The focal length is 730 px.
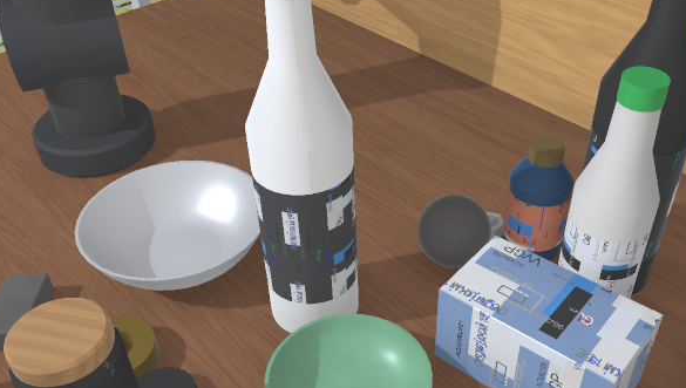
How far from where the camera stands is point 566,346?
48.9 cm

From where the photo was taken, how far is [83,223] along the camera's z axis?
665 millimetres

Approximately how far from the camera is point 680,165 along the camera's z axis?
55.1 cm

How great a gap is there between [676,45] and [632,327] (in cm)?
19.9

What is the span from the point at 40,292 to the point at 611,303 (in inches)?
18.45

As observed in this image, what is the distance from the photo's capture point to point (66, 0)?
0.710 metres

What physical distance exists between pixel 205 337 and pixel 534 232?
30.0 centimetres

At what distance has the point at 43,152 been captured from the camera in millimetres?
793

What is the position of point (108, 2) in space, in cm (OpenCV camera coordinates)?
(-22.9, -18.7, 73.1)

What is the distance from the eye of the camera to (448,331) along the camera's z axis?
556 mm

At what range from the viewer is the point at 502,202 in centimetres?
73.9

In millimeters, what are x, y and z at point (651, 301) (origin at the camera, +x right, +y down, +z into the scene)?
(269, 94, 621)

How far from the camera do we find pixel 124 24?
1.111 meters
